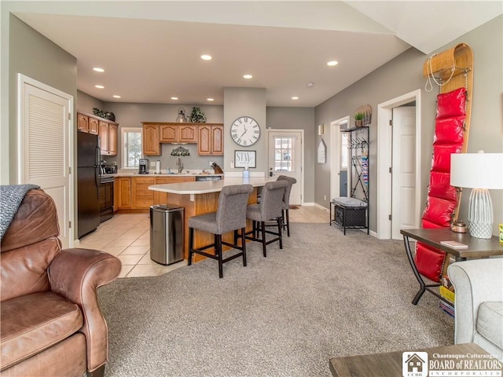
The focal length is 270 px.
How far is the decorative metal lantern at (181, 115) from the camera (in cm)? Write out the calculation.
Endpoints: (181, 107), (181, 122)
Real span ≈ 37.9 cm
Span in pixels = 122 − 107 = 15 px
Depth = focal length × real span / span in pixels = 270 × 37.9 / 15 = 682.2 cm
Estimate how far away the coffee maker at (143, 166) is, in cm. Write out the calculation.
Endpoints: (144, 158), (143, 173)
Real span ≈ 38.3 cm
Span in pixels = √((144 − 143)² + (173 − 158)²) = 15 px
Depth = focal length × real span / span in pixels = 270 × 38.3 / 15 = 689.4 cm
